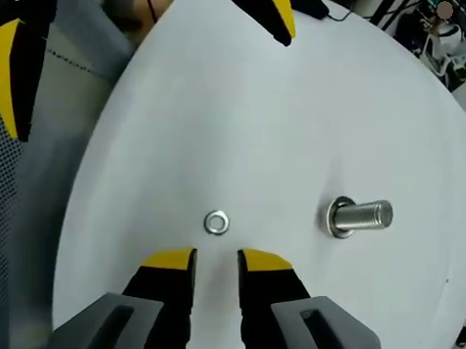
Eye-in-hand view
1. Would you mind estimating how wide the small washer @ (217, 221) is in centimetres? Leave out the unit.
2
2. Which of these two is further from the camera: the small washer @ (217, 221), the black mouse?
black mouse
